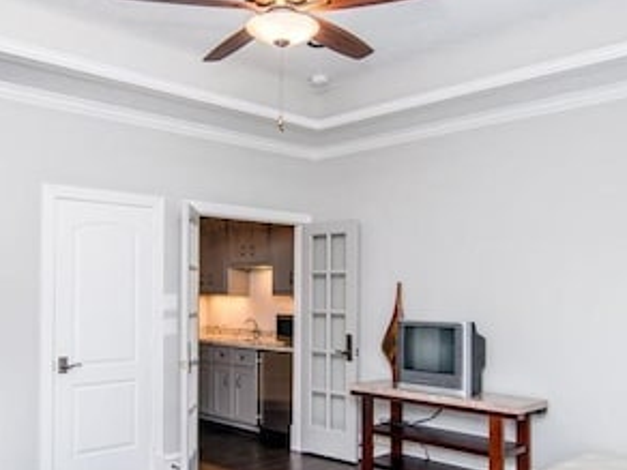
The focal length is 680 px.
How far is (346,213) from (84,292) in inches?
98.3

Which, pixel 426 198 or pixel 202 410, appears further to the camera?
pixel 202 410

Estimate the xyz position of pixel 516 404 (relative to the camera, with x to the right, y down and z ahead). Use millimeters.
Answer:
(1344, 1144, 4583)

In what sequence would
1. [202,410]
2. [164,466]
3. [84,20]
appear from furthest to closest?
[202,410] → [164,466] → [84,20]

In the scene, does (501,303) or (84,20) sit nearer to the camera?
(84,20)

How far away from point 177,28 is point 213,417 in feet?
14.6

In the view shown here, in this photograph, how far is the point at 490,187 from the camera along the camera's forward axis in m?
5.31

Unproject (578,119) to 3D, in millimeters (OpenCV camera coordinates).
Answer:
(1773, -757, 4921)

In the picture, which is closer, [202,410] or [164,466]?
[164,466]

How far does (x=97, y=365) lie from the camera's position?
4707mm

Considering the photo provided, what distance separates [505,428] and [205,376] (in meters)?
3.64

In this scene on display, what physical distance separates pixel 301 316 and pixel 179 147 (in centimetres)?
193

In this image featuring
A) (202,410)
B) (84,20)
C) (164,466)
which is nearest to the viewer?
(84,20)

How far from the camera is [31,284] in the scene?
173 inches

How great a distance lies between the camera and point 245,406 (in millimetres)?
6923

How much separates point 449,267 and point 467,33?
1758mm

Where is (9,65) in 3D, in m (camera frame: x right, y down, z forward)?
(-1.81, -1.00, 4.06)

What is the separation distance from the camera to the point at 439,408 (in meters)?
5.17

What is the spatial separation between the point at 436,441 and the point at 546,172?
206cm

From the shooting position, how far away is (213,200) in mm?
5566

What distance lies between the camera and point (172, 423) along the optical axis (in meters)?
5.10

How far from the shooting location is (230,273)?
794 centimetres

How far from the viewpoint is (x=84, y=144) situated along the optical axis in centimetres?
477
